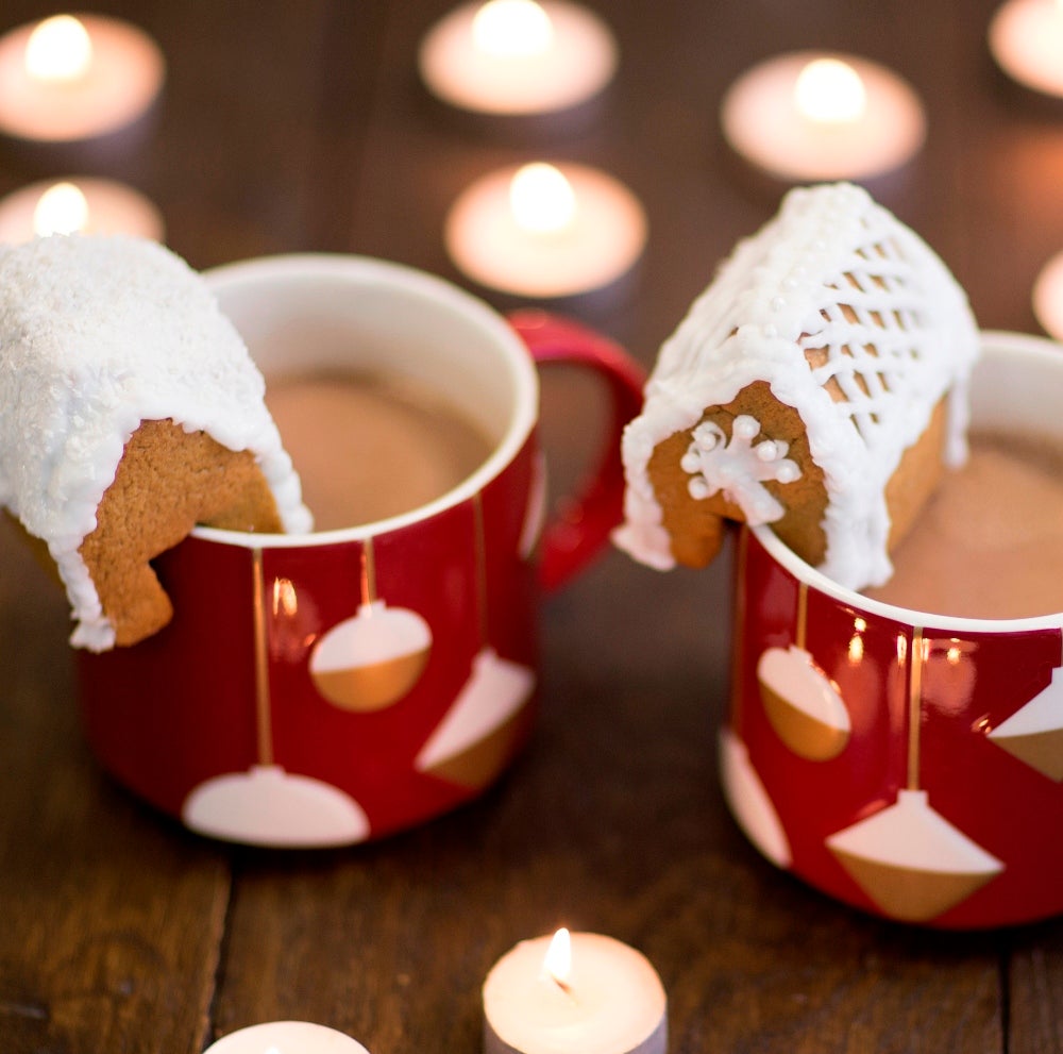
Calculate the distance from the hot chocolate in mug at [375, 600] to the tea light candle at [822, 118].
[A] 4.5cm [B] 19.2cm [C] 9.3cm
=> [B]
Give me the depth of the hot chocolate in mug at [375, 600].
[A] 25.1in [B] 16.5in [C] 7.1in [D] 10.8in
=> [B]
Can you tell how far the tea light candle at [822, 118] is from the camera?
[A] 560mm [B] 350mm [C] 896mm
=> [A]
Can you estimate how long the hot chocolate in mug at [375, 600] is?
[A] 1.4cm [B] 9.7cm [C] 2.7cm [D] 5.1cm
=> [B]
